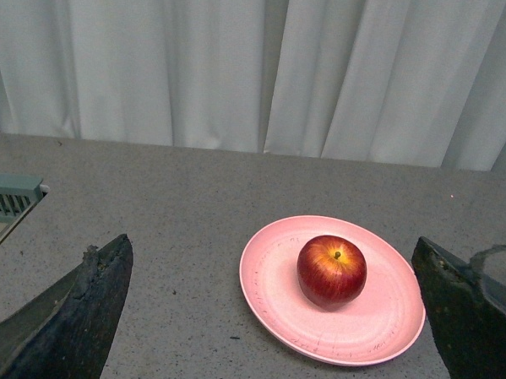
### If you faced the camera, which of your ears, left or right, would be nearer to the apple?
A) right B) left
B)

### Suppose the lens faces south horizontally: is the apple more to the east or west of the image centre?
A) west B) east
A)

